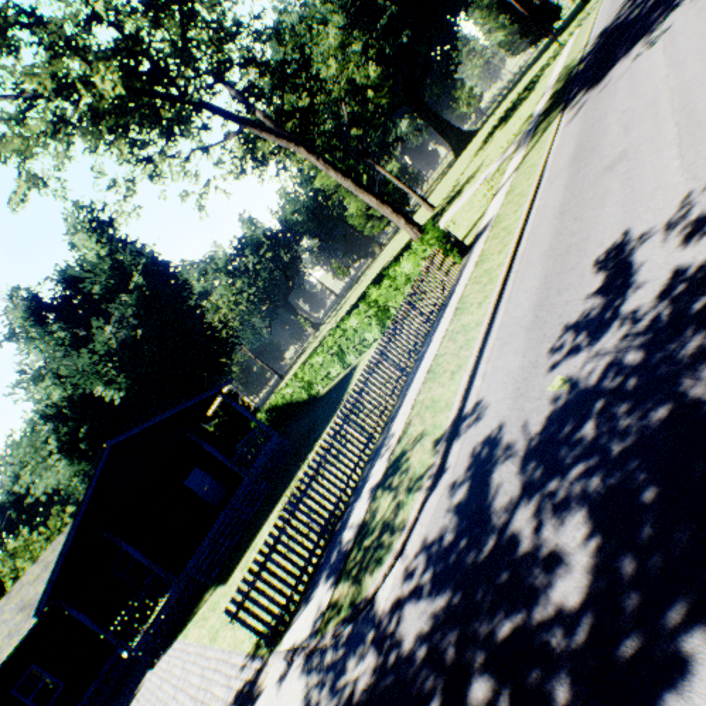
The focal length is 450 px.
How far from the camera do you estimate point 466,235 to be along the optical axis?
20776 millimetres

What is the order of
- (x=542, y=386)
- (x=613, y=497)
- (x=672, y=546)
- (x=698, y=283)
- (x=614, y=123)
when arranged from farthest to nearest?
(x=614, y=123)
(x=542, y=386)
(x=698, y=283)
(x=613, y=497)
(x=672, y=546)

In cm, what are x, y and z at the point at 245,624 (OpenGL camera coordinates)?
(-203, -506, -867)

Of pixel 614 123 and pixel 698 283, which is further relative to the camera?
pixel 614 123

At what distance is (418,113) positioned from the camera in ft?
236

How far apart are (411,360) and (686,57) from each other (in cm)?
1045

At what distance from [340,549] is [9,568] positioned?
315 ft

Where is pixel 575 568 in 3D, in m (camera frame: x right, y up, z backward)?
(2.07, -2.00, -4.39)

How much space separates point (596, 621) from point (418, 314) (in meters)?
11.5

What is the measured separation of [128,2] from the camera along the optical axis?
42.9ft

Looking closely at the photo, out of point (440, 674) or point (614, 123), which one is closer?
point (440, 674)

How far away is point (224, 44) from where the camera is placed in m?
21.0

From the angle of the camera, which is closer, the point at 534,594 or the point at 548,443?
the point at 534,594

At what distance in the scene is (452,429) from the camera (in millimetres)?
8481

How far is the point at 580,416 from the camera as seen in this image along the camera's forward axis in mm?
5753

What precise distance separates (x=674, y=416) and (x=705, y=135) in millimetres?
6081

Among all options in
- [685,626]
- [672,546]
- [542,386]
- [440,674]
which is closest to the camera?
[685,626]

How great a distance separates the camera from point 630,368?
5547 mm

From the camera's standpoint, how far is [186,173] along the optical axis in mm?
22694

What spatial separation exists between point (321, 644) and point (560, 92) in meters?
28.0

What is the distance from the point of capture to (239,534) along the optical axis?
733 inches

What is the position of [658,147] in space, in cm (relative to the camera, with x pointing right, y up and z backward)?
(608, 411, -901)

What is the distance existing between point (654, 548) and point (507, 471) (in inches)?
95.9
